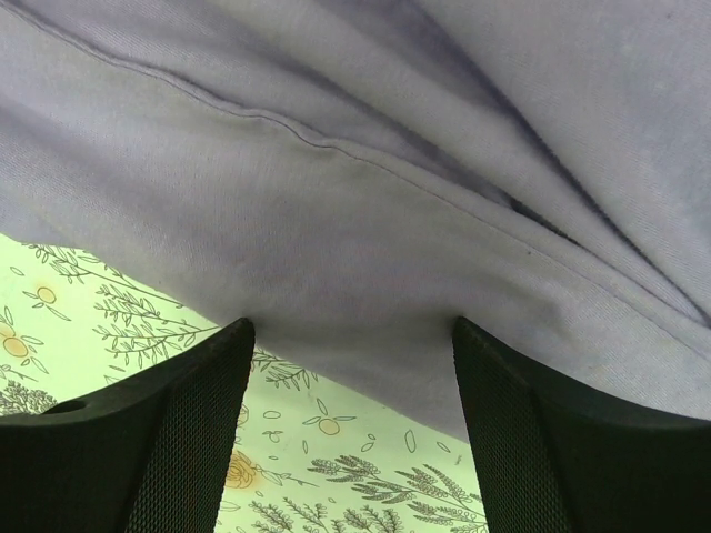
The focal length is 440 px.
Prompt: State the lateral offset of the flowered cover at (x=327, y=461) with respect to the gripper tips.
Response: 0.5 inches to the left.

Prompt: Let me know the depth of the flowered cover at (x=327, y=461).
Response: 7.7 inches.

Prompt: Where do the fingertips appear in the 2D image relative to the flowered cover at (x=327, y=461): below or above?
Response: Above.

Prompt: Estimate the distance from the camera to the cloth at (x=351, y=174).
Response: 5.0 inches.

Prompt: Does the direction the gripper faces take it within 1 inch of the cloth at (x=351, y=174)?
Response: No.

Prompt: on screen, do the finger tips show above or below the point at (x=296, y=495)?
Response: Above.

